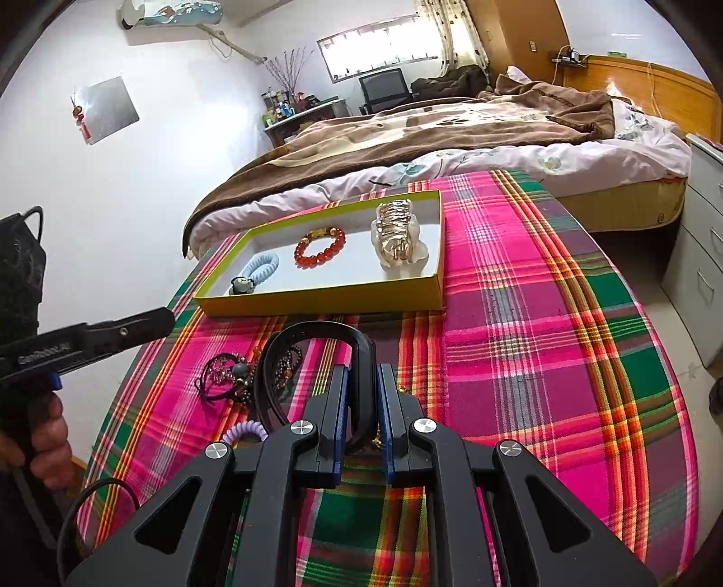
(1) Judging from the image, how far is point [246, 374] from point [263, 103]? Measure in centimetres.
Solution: 296.7 cm.
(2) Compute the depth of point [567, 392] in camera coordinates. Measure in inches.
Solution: 4.9 in.
